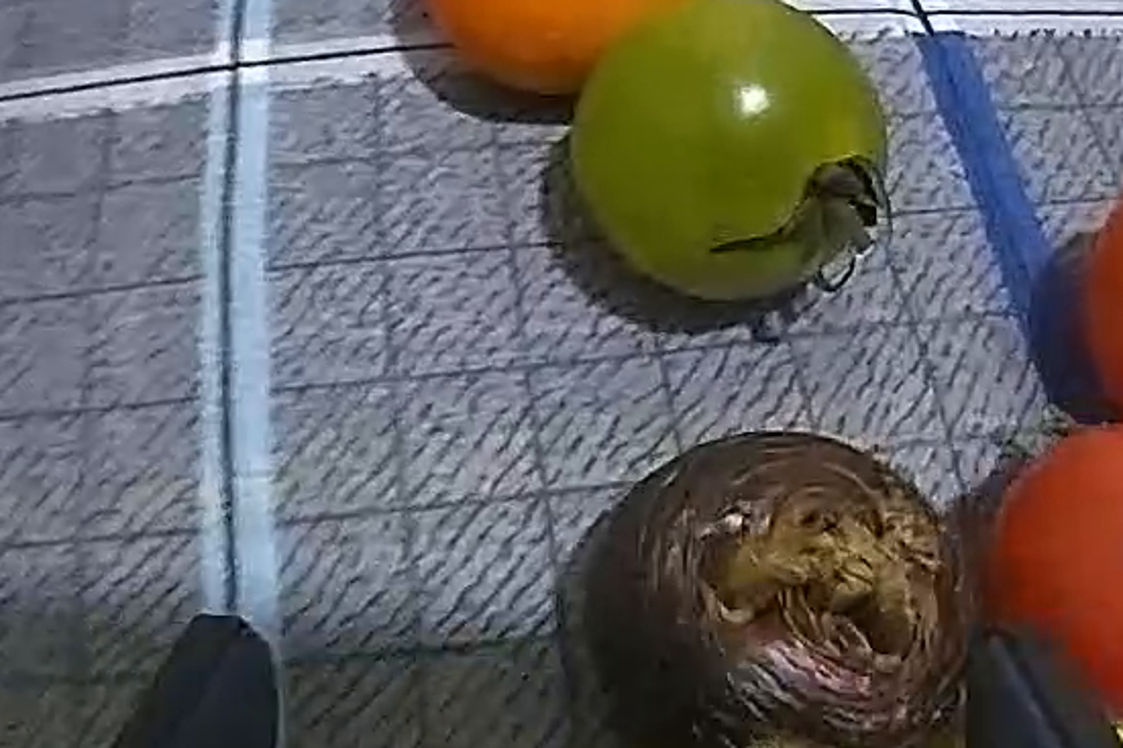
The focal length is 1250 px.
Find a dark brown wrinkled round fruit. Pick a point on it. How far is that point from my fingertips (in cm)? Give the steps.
Where the fingertips would meet: at (610, 632), depth ≈ 13.1 cm
Dark brown wrinkled round fruit: at (775, 606), depth ≈ 11.1 cm
Ahead = object depth − fingertip depth = 11.1 − 13.1 = -2.0 cm
Right of the fingertips ≈ 1.5 cm
Down from the fingertips ≈ -0.8 cm
Straight-line distance = √(ahead² + right² + down²) = √((-2.0)² + 1.5² + (-0.8)²) = 2.6 cm
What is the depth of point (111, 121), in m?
0.17
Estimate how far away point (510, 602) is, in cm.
13.4
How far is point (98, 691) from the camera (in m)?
0.12
